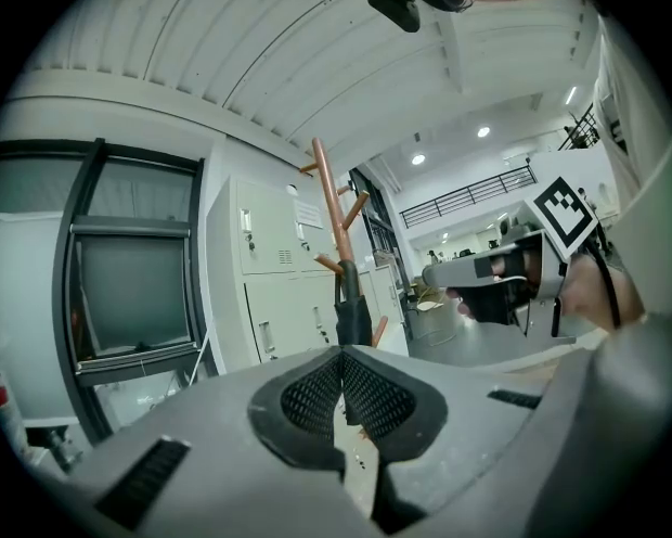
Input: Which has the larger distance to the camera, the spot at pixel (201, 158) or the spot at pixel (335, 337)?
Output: The spot at pixel (201, 158)
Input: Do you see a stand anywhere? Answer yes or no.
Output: Yes
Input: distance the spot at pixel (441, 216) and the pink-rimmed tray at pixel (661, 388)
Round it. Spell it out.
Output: Can't see any pink-rimmed tray
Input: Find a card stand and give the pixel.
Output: Not in view
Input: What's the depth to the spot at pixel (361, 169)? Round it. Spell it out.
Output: Four hundred ninety-six centimetres
